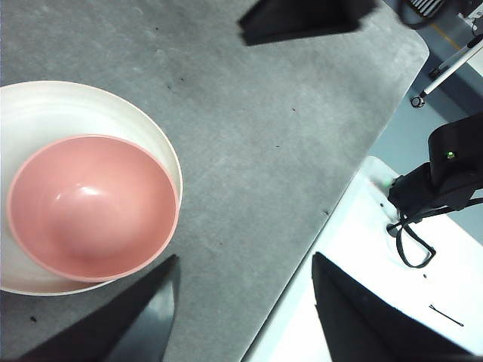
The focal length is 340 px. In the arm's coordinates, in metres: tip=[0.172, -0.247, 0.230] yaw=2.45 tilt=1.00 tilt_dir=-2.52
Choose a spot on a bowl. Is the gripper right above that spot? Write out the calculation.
Bowl: at (93, 200)
Spot straight below the gripper: (155, 350)
Error right in the picture ≈ -0.075 m
Error up in the picture ≈ 0.113 m
Picture right, in the arm's axes = (cos(yaw), sin(yaw)) = (cos(2.45), sin(2.45)) = (-0.770, 0.638)
Picture up, in the arm's axes = (-sin(yaw), cos(yaw)) = (-0.638, -0.770)
Move = error right × picture right + error up × picture up = -0.075 × (-0.770, 0.638) + 0.113 × (-0.638, -0.770) = (-0.014, -0.135) m
New position = tip + move = (0.172, -0.247) + (-0.014, -0.135) = (0.158, -0.382) m
Length of the move = √((-0.014)² + (-0.135)²) = 0.136 m
Lined up (within 0.02 m)? 0.136 ≥ 0.02, so no
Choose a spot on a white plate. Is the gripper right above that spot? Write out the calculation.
White plate: at (42, 112)
Spot straight below the gripper: (155, 350)
Error right in the picture ≈ -0.127 m
Error up in the picture ≈ 0.163 m
Picture right, in the arm's axes = (cos(yaw), sin(yaw)) = (cos(2.45), sin(2.45)) = (-0.770, 0.638)
Picture up, in the arm's axes = (-sin(yaw), cos(yaw)) = (-0.638, -0.770)
Move = error right × picture right + error up × picture up = -0.127 × (-0.770, 0.638) + 0.163 × (-0.638, -0.770) = (-0.006, -0.207) m
New position = tip + move = (0.172, -0.247) + (-0.006, -0.207) = (0.166, -0.454) m
Length of the move = √((-0.006)² + (-0.207)²) = 0.207 m
Lined up (within 0.02 m)? 0.207 ≥ 0.02, so no
